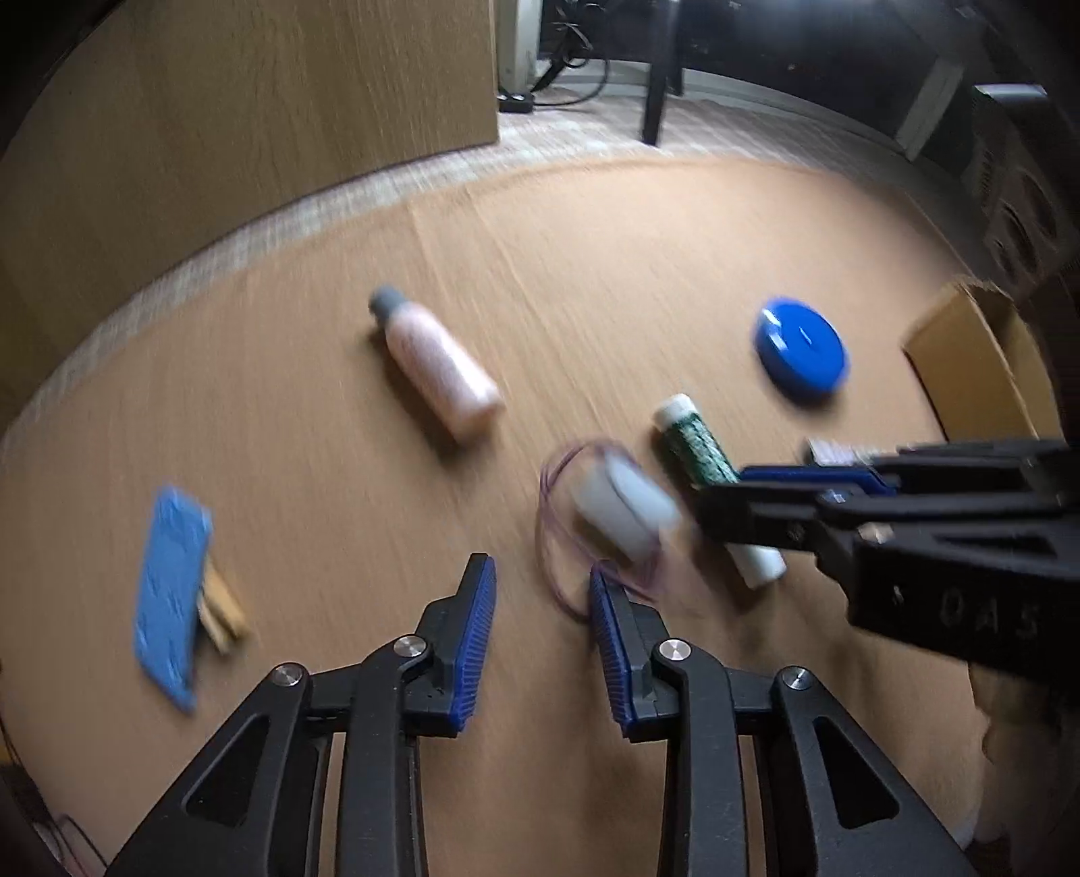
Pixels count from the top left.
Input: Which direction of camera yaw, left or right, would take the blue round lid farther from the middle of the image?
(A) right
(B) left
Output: B
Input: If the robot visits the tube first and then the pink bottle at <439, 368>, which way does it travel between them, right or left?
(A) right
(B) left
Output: B
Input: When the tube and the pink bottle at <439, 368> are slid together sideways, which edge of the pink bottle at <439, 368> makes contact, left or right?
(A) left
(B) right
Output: B
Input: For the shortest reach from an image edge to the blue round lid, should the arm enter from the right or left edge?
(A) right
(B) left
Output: A
